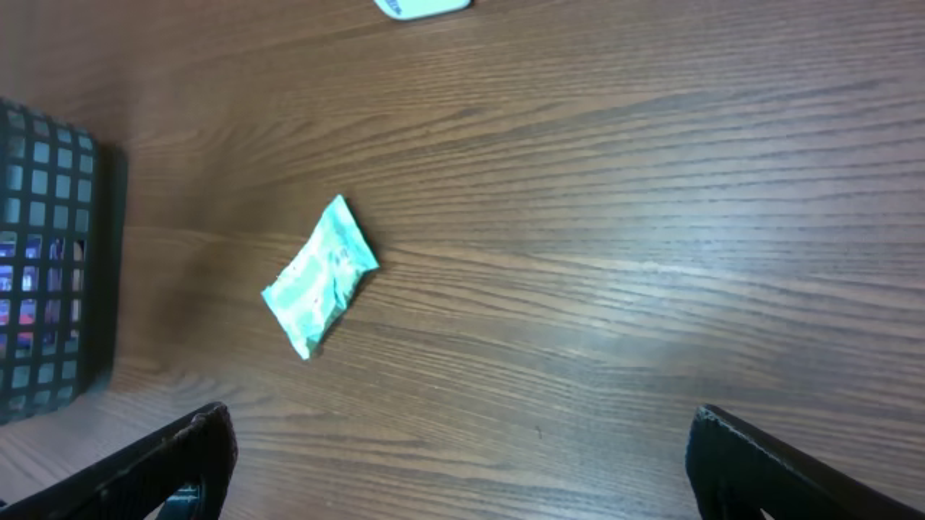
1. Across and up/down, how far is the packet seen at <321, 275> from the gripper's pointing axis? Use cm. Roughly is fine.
You'd move 13 cm to the left and 12 cm down.
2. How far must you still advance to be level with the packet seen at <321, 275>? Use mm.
Roughly 305 mm.
